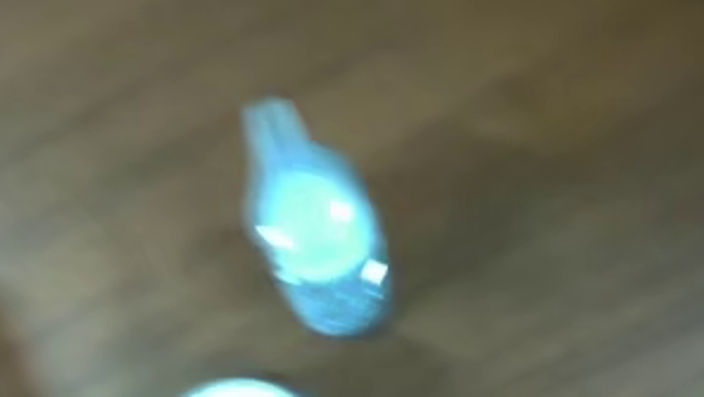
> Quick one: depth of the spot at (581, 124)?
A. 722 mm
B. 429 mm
B. 429 mm
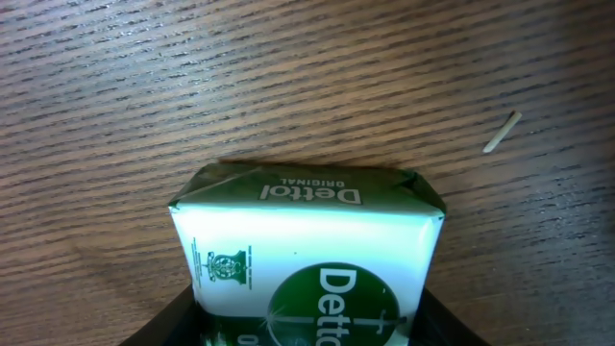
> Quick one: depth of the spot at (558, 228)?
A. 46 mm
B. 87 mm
B. 87 mm
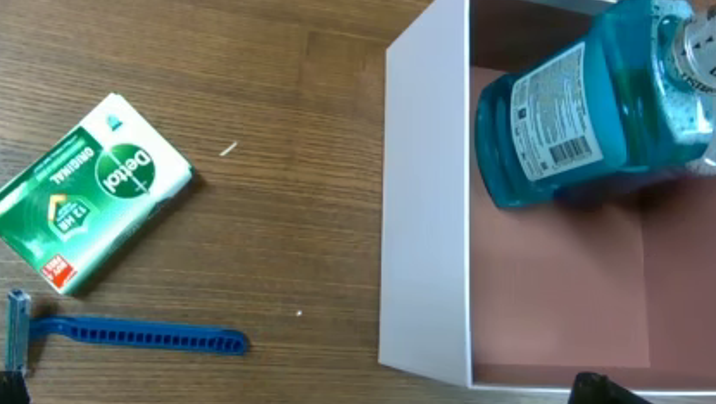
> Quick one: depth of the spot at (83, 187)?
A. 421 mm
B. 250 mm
B. 250 mm
